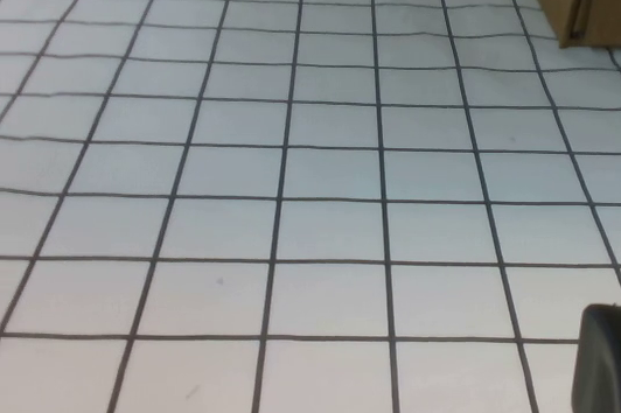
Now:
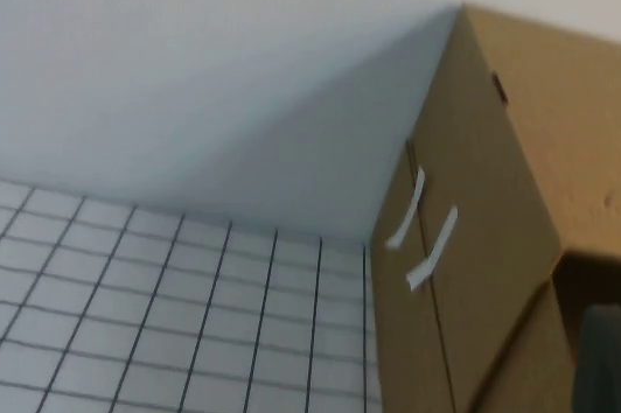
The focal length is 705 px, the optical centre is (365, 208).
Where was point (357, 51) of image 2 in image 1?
out of view
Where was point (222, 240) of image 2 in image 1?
out of view
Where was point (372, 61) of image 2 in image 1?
out of view
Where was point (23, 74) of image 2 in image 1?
out of view
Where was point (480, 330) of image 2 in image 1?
out of view
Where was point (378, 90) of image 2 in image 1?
out of view
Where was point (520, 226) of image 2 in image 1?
out of view
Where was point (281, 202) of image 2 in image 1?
out of view
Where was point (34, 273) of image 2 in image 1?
out of view
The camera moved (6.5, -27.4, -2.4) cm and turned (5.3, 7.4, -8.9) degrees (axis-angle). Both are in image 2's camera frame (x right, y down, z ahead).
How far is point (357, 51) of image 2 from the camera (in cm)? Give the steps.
In image 1: out of view, so can't triangulate
Depth: about 59.3 cm
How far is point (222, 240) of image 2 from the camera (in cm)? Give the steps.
In image 1: out of view, so can't triangulate
Depth: about 68.3 cm
